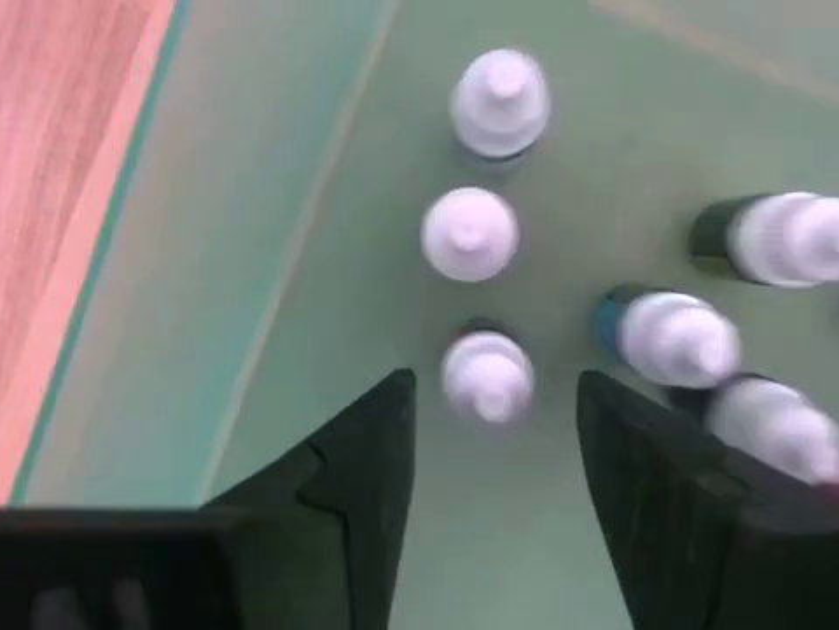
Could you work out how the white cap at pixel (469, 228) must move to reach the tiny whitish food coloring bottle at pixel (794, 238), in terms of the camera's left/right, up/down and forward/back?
5.8 centimetres to the right, then 0.2 centimetres down, then 0.1 centimetres forward
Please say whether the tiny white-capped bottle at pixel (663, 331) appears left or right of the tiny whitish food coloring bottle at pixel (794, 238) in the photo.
left
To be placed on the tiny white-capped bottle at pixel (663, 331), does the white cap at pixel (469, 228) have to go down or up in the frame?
down
